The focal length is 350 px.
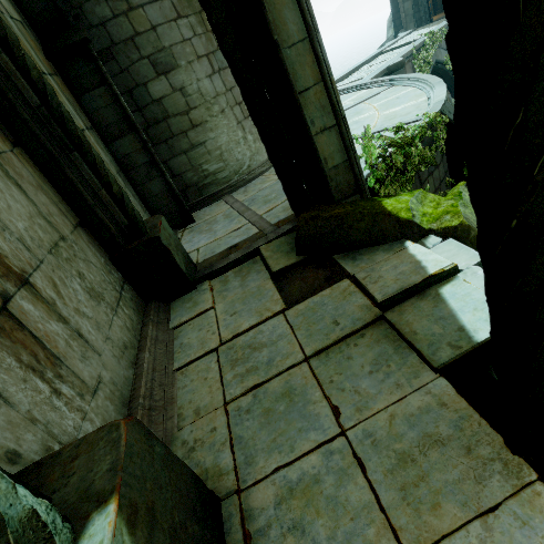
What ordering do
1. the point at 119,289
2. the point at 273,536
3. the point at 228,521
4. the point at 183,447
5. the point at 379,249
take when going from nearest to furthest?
the point at 273,536 → the point at 228,521 → the point at 183,447 → the point at 379,249 → the point at 119,289

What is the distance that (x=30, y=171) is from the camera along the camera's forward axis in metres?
3.95

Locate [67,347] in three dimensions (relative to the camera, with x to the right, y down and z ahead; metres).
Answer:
(-1.62, 0.60, 2.96)

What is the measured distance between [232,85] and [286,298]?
22.1ft

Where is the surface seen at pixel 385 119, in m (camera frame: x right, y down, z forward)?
(2.83, -3.79, 8.65)

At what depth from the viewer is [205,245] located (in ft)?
22.0

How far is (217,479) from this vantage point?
2.52 meters

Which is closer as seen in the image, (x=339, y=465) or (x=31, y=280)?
(x=339, y=465)

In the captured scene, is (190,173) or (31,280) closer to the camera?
(31,280)

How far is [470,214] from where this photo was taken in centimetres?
418

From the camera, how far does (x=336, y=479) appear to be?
2174mm

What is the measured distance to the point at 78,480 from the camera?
5.59 ft

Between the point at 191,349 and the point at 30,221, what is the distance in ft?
6.37

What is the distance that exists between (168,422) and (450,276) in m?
2.83

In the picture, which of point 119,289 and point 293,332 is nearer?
point 293,332

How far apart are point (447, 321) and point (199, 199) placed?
734 cm

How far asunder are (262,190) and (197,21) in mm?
3881

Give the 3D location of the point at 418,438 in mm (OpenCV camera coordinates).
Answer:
(917, 1037, 2127)

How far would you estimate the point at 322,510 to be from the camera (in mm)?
2066

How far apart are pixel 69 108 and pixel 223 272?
4179mm

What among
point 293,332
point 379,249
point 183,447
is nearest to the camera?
point 183,447

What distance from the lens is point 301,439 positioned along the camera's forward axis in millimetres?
2491

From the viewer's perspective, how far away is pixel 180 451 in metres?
2.88
